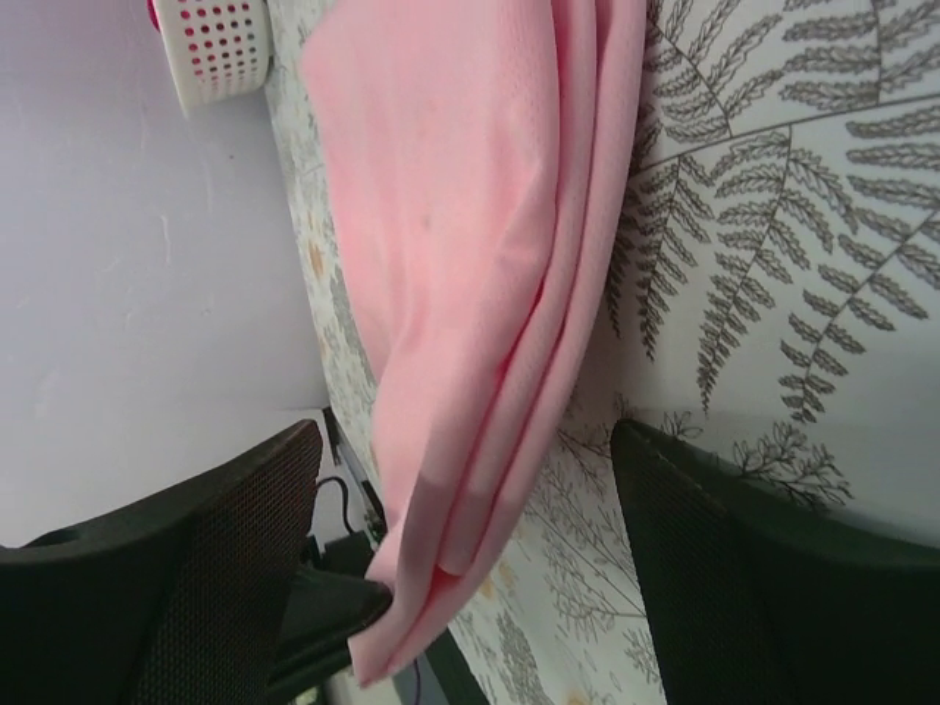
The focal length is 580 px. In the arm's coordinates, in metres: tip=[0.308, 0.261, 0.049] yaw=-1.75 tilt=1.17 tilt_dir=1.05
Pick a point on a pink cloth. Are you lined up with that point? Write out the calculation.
Pink cloth: pixel (475, 121)
Going straight down, the gripper lands at: (589, 397)
Error right in the image: about -0.027 m
Error up in the image: about 0.070 m
Image right, in the arm's axes = (cos(yaw), sin(yaw)) = (cos(-1.75), sin(-1.75)) = (-0.178, -0.984)
Image up, in the arm's axes = (-sin(yaw), cos(yaw)) = (0.984, -0.178)
Move = error right * image right + error up * image up = -0.027 * (-0.178, -0.984) + 0.070 * (0.984, -0.178) = (0.074, 0.014) m
New position = tip + move = (0.308, 0.261) + (0.074, 0.014) = (0.382, 0.275) m
Distance to move = sqrt(0.074^2 + 0.014^2) = 0.075 m
Lined up (within 0.02 m)? 0.075 >= 0.02, so no
